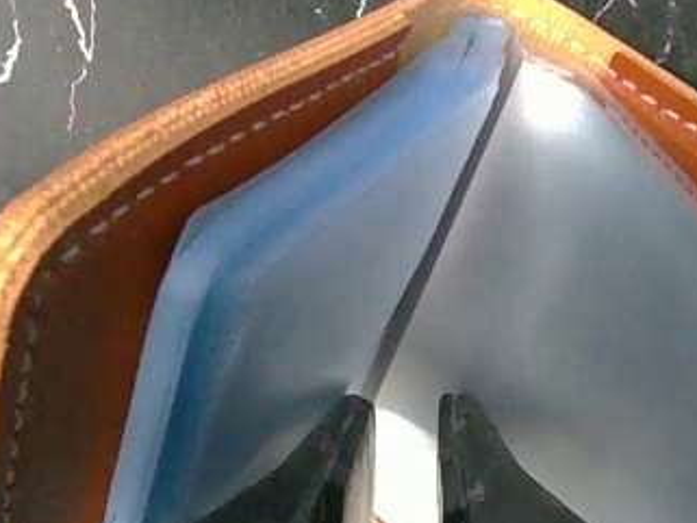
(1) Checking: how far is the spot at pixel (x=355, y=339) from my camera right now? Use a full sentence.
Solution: In this image, the depth of the spot at pixel (x=355, y=339) is roughly 132 mm.
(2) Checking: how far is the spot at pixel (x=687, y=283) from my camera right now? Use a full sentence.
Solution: In this image, the depth of the spot at pixel (x=687, y=283) is roughly 118 mm.
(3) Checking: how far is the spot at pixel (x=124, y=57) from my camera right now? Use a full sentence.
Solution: In this image, the depth of the spot at pixel (x=124, y=57) is roughly 169 mm.
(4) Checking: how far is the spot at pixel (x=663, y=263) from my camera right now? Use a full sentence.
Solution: In this image, the depth of the spot at pixel (x=663, y=263) is roughly 119 mm.
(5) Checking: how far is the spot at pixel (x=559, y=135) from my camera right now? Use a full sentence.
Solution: In this image, the depth of the spot at pixel (x=559, y=135) is roughly 121 mm.
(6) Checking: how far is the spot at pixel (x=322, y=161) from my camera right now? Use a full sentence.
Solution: In this image, the depth of the spot at pixel (x=322, y=161) is roughly 110 mm.
